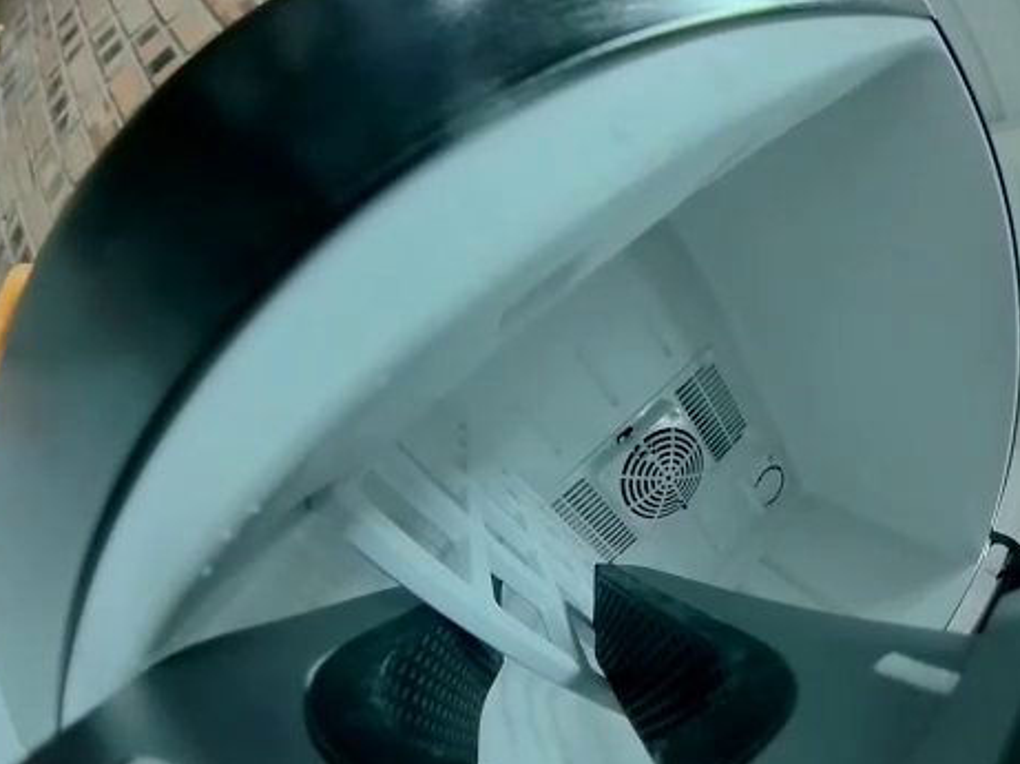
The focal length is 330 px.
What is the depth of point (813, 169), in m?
0.12
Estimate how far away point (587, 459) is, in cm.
25.2
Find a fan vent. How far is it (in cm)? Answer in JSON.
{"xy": [706, 399], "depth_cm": 26.8}
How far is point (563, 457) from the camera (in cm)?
24.8
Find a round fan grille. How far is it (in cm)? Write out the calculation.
Location: (662, 470)
Opposite edges: (628, 507), (696, 440)
Size in the image = √((696 − 628)² + (507 − 440)²) = 95 px
True size ≈ 8.1 cm
Depth = focal length × true size ÷ size in the image = 330 × 8.1 ÷ 95 = 28.1 cm
